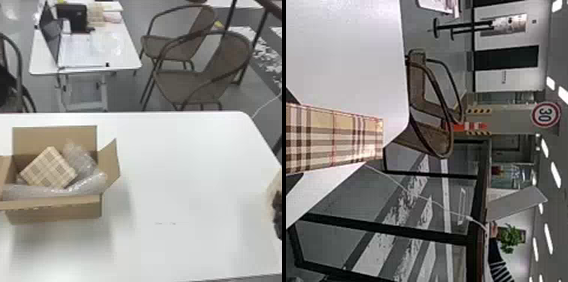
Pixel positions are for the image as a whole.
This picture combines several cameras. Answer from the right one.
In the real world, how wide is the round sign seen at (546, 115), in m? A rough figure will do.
0.45m.

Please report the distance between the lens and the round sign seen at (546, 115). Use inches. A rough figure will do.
171in.

